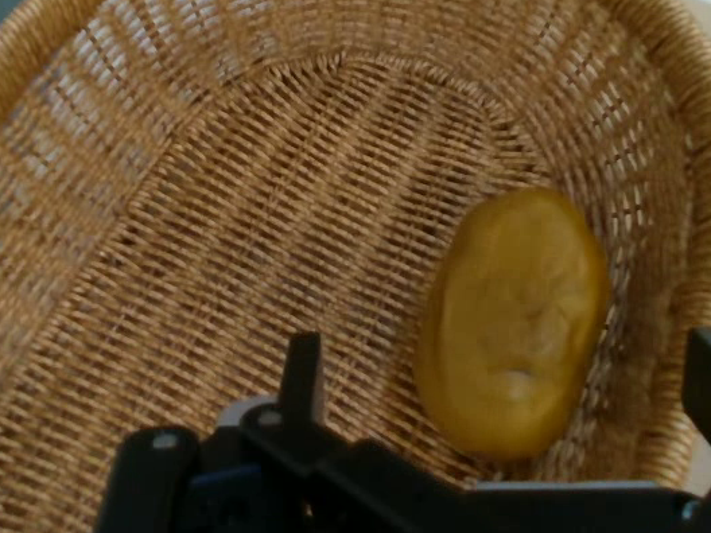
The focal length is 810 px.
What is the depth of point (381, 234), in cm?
32.9
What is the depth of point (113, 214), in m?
0.34
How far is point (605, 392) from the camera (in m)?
0.27
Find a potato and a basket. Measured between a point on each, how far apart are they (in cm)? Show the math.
Potato: pixel (519, 298), depth ≈ 25.1 cm
Basket: pixel (222, 143), depth ≈ 35.1 cm
Difference across the image ≈ 12.1 cm
Depth difference = 35.1 - 25.1 = 10.0 cm
Straight-line distance = √(difference across the image² + depth difference²) = √(12.1² + 10.0²) = 15.7 cm
